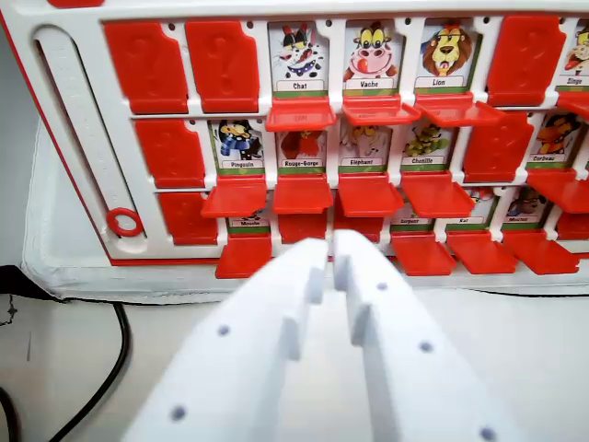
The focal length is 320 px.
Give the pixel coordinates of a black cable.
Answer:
(115,369)

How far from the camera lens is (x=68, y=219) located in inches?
8.35

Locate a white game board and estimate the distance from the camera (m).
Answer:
(92, 138), 0.153 m

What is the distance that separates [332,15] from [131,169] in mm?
118

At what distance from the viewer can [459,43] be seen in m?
0.135

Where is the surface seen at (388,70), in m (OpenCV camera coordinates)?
(0.041, -0.062, 0.142)

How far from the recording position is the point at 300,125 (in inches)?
4.81

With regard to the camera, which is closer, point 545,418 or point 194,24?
point 194,24

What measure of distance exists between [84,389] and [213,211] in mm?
157

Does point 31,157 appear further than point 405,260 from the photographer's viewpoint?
Yes

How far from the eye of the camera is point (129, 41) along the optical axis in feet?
0.423

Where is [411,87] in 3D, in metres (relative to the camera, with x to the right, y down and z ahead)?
(0.051, -0.054, 0.141)

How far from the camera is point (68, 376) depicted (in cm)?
20.0

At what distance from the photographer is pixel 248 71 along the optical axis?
0.135 metres

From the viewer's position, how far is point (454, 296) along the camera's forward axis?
0.683 ft

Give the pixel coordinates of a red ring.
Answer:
[124, 221]

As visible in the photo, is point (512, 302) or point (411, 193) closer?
point (411, 193)

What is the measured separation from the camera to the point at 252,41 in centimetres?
12.9

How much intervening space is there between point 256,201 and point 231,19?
0.246 feet

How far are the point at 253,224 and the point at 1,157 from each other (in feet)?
0.614
